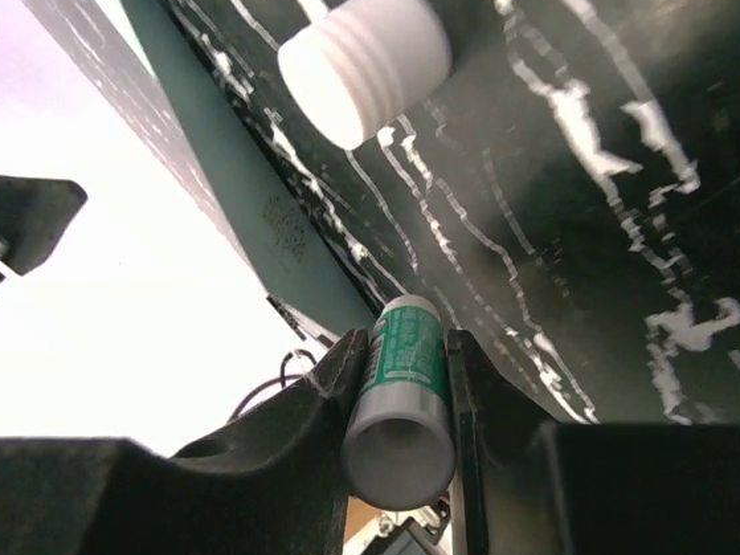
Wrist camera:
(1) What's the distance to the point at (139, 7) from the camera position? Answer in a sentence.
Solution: Relative to the camera, the point at (139, 7) sits at a depth of 210 mm.
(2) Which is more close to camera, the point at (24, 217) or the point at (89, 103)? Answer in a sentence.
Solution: In the comparison between the point at (24, 217) and the point at (89, 103), the closer to the camera is the point at (24, 217).
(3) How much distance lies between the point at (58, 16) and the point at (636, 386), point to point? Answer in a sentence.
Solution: The segment joining the point at (58, 16) and the point at (636, 386) has a length of 552 mm.
